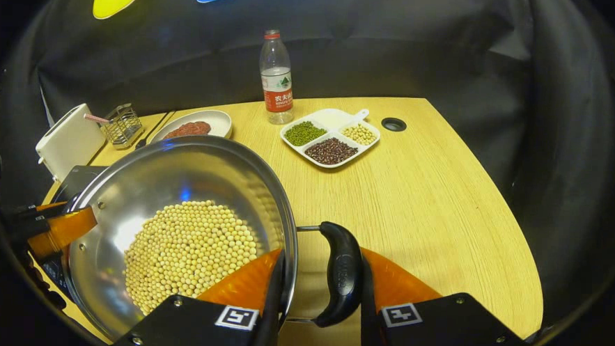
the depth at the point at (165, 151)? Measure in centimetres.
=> ~22.3 cm
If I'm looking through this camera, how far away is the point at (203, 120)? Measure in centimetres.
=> ~50.1 cm
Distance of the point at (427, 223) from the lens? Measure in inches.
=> ~10.4 in
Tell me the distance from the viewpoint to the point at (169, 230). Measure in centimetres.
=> ~20.8 cm
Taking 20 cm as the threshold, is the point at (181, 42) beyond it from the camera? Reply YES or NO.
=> YES
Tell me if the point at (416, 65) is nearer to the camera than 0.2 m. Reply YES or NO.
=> NO
